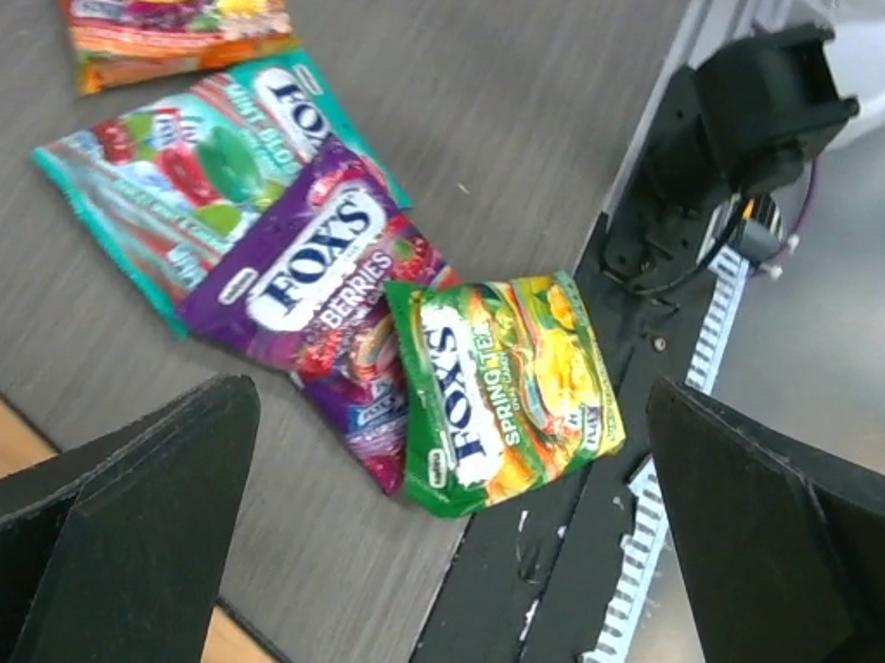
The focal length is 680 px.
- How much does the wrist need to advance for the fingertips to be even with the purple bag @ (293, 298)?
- roughly 15.3 cm
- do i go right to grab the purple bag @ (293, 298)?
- no
